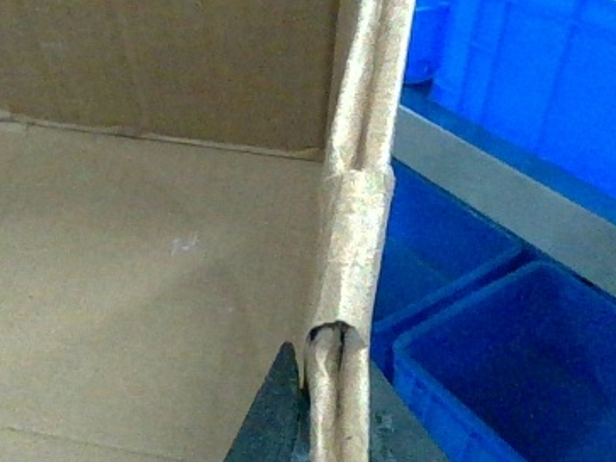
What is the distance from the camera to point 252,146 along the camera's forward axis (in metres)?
0.323

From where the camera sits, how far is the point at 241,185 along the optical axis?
12.36 inches

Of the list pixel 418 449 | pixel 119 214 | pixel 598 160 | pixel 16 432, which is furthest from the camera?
pixel 598 160

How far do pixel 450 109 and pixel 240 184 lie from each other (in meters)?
0.461

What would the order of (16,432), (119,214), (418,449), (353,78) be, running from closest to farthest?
(418,449), (353,78), (16,432), (119,214)

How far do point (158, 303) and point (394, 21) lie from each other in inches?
7.78

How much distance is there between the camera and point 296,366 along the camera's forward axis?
0.085 meters

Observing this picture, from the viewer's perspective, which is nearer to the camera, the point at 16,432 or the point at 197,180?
the point at 16,432

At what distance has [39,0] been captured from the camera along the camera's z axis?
0.851 feet

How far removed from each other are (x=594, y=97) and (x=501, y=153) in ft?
0.337

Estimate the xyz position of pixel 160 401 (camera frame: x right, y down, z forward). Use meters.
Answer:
(-0.057, 0.065, 0.260)

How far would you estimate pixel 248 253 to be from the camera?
29.6 centimetres

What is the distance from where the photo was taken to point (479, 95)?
0.690 meters

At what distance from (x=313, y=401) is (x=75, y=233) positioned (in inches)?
9.61

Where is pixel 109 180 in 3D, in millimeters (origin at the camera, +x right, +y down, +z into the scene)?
(-94, -24, 315)

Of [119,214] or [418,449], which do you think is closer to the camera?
[418,449]

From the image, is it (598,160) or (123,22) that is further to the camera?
(598,160)

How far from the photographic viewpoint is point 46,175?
1.035 feet

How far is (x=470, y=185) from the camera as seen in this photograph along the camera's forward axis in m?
0.697

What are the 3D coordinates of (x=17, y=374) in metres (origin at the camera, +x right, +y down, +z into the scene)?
(-0.115, 0.057, 0.264)

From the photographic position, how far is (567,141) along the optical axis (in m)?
0.632

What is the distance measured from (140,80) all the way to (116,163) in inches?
1.83

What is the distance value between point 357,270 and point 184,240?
22.3 cm
